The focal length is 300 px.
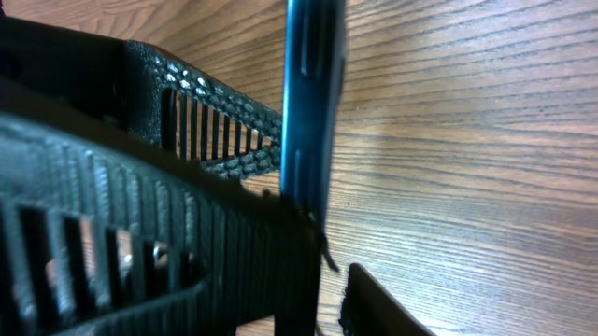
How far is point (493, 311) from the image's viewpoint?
0.753 feet

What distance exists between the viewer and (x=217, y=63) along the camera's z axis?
284 mm

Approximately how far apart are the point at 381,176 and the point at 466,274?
0.10 meters

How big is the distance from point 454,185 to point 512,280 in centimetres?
8.1

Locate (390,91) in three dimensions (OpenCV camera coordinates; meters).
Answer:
(0.070, -0.056, 0.225)

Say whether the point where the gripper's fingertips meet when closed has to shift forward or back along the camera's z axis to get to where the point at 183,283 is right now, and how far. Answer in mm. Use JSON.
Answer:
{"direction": "back", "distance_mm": 50}

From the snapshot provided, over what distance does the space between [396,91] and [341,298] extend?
0.19m

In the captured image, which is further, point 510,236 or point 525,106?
point 510,236

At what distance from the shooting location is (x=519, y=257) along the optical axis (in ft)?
0.70

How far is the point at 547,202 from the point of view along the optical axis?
7.83 inches

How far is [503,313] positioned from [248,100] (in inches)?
9.76

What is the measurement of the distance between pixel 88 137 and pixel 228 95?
3.20 inches

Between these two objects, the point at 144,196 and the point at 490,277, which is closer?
the point at 144,196

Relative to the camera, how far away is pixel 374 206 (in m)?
0.25

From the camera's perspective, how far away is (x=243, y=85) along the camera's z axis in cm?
27.7

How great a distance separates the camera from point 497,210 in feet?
0.70

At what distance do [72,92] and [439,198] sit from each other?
8.98 inches

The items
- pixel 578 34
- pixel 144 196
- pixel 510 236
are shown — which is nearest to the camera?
pixel 144 196

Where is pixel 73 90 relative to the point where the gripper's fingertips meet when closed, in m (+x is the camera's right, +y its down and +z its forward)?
(-0.077, -0.061, 0.009)

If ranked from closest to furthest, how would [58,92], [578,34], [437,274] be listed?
[58,92]
[578,34]
[437,274]

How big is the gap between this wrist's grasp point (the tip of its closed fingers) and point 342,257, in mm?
192

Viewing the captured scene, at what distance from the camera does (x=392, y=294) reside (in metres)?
0.26

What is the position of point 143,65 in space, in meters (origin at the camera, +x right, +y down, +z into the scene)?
(-0.058, -0.039, 0.115)

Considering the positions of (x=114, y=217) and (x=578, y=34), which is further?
(x=578, y=34)

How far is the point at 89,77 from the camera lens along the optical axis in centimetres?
10.6

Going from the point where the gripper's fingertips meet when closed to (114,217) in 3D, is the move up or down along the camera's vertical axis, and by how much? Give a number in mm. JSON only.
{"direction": "up", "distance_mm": 28}

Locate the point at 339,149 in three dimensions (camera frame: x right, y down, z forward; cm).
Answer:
(3.6, -1.4, 25.3)
